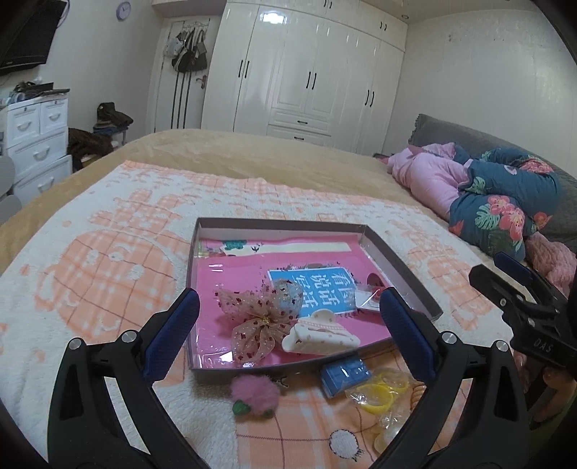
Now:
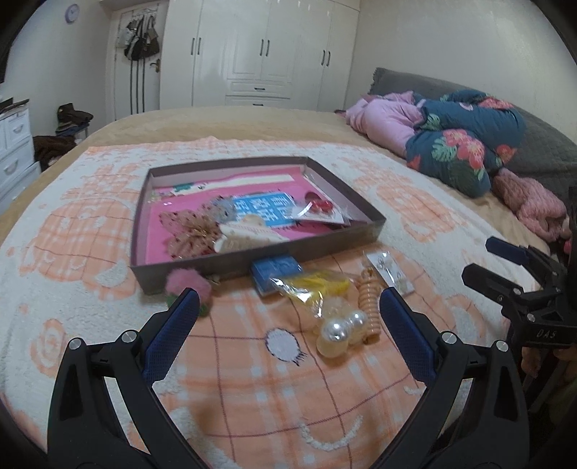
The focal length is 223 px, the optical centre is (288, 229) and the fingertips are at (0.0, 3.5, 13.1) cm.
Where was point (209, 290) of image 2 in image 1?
[279, 395]
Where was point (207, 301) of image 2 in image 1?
[275, 405]
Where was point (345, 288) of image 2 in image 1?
[404, 391]
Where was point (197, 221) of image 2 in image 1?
[262, 310]
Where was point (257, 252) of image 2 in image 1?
[331, 358]
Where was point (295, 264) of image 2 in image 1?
[364, 368]
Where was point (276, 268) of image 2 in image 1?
[348, 374]
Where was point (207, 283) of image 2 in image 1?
[277, 389]
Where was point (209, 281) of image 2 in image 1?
[278, 385]
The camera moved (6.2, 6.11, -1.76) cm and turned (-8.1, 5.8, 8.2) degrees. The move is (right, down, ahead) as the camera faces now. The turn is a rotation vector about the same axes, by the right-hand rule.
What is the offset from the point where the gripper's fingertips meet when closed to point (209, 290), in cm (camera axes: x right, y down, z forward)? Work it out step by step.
Same point in image 1: (279, 395)
Lens distortion: too large to triangulate
Depth ≈ 17.7 cm
Right of the camera ≈ -6.7 cm
Down from the camera ≈ 5.1 cm
Offset = (right, down, depth) - fingertips = (-6.7, 5.1, 17.7) - (0.0, 3.5, 13.1) = (-6.7, 1.6, 4.6) cm
Would the fingertips close on that exact spot? no
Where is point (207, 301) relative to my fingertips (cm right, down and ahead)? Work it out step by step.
Same point in image 1: (275, 405)
Lens distortion: too large to triangulate
Depth ≈ 17.2 cm
Right of the camera ≈ -6.8 cm
Down from the camera ≈ 6.0 cm
Offset = (right, down, depth) - fingertips = (-6.8, 6.0, 17.2) - (0.0, 3.5, 13.1) = (-6.8, 2.5, 4.1) cm
Would the fingertips close on that exact spot? no
